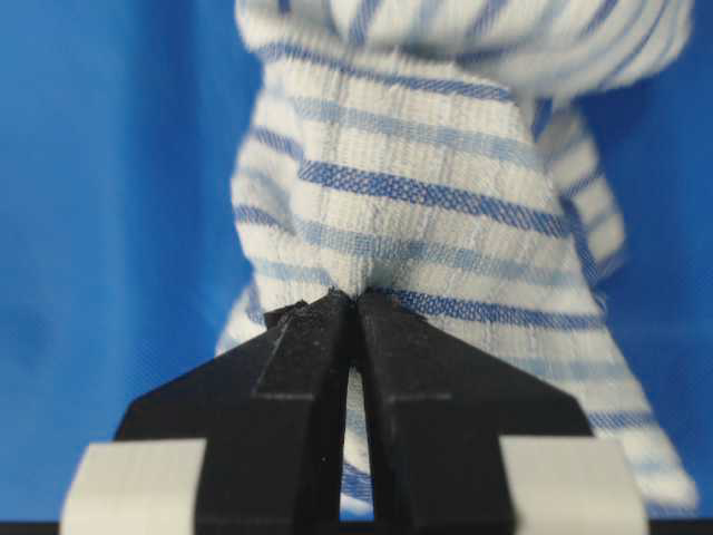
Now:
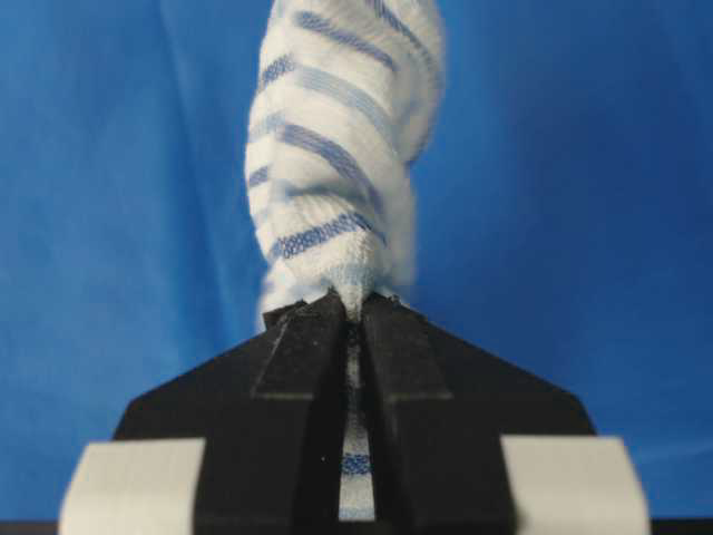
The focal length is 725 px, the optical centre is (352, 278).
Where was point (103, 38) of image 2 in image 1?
out of view
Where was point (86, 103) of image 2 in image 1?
out of view
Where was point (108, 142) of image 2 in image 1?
out of view
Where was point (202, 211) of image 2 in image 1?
out of view
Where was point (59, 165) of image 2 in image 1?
out of view
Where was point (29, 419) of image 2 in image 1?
out of view
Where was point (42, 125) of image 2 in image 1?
out of view
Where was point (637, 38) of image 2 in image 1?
out of view
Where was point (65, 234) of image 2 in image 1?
out of view
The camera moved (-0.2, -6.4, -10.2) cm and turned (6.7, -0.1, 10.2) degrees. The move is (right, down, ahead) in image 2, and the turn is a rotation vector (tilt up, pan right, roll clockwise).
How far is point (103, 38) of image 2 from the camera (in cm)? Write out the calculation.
In image 1: out of view, so can't triangulate
Depth by eye: about 38.4 cm
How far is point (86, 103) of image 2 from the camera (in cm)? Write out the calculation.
In image 1: out of view, so can't triangulate
Depth by eye: about 37.9 cm
